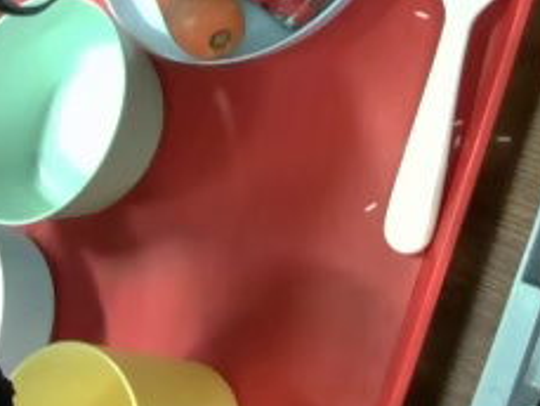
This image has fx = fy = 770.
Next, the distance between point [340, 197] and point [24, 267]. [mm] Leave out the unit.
168
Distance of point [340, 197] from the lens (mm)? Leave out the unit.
349
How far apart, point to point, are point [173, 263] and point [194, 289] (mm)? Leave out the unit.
18
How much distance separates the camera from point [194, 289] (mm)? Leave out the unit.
381
